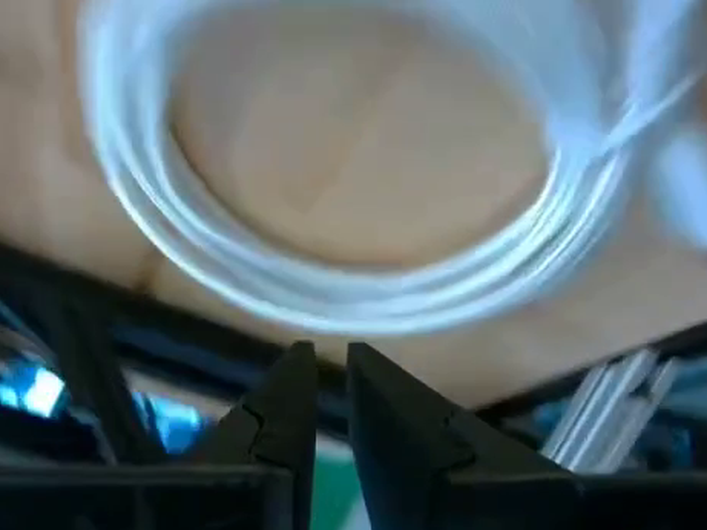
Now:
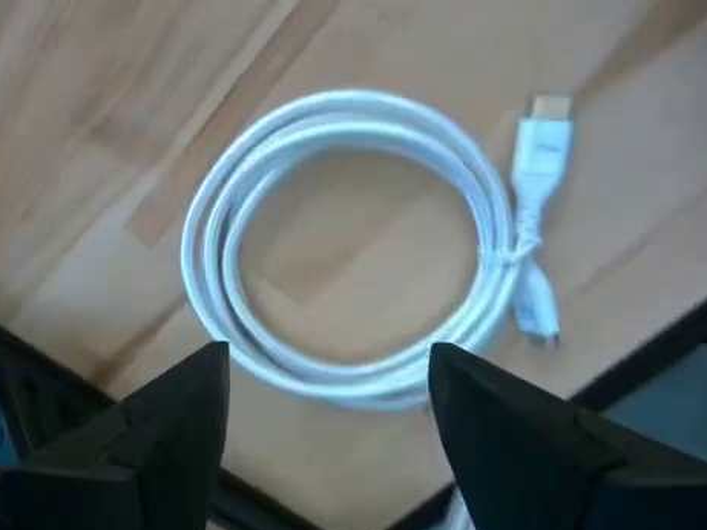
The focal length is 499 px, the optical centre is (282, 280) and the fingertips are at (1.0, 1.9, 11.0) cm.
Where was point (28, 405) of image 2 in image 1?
[70, 332]
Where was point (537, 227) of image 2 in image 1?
[669, 67]
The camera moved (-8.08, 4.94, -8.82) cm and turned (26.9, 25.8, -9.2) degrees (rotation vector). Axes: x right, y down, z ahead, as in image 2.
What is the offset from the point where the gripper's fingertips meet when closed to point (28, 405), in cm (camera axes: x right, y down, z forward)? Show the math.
Match in image 1: (70, 332)
Lens distortion: small
Without the rotation = (70, 332) rotated by (-26.9, -25.8, 9.2) degrees = (-431, 609)
Shift in x = -431 − 28 = -459 px
Pixels from centre = -431 − 282 = -713 px
Depth = (focal length × move right − pixels from centre × move ahead) / shift = (499 × (-8.08) − (-713) × (-8.82)) / (-459) = (-4031.92 − 6288.66) / (-459) = -10320.58 / (-459) = 22.5 cm
Right of the camera = (x − centre x) × depth / focal length = (28 − 282) × 22.5 / 499 = -11.5 cm
Down from the camera = (y − centre y) × depth / focal length = (405 − 280) × 22.5 / 499 = 5.6 cm
Offset = (right, down, depth) − fingertips = (-11.5, 5.6, 22.5) − (1.0, 1.9, 11.0) = (-12.5, 3.7, 11.5) cm
Between the fingers? no
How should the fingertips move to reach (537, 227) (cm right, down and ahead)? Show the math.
Match in image 1: (669, 67)
Lens distortion: small
Without the rotation = (669, 67) rotated by (-26.9, -25.8, 9.2) degrees = (381, 364)
Shift in x = 381 − 537 = -156 px
Pixels from centre = 381 − 282 = 99 px
Depth = (focal length × move right − pixels from centre × move ahead) / shift = (499 × (-8.08) − 99 × (-8.82)) / (-156) = (-4031.92 − (-873.18)) / (-156) = -3158.74 / (-156) = 20.2 cm
Right of the camera = (x − centre x) × depth / focal length = (537 − 282) × 20.2 / 499 = 10.3 cm
Down from the camera = (y − centre y) × depth / focal length = (227 − 280) × 20.2 / 499 = -2.1 cm
Offset = (right, down, depth) − fingertips = (10.3, -2.1, 20.2) − (1.0, 1.9, 11.0) = (9.3, -4.0, 9.2) cm
Between the fingers? no
